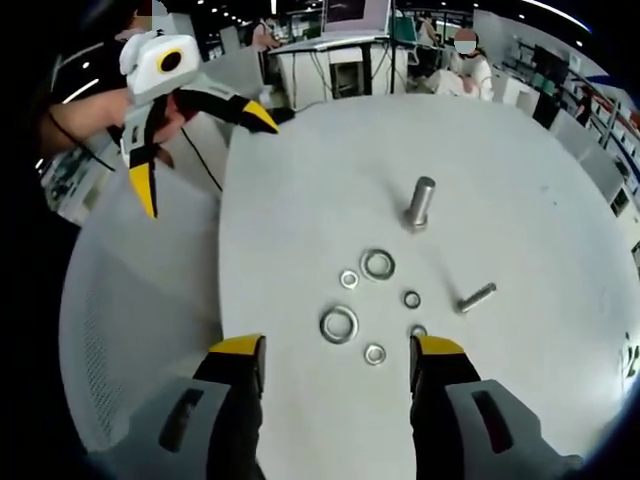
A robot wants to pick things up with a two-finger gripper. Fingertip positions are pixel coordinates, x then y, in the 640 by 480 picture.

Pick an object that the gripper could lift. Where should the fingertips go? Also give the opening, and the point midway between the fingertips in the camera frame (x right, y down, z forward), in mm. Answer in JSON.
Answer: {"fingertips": [[395, 198], [444, 209]], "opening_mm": 54, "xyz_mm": [95, -43, 202]}

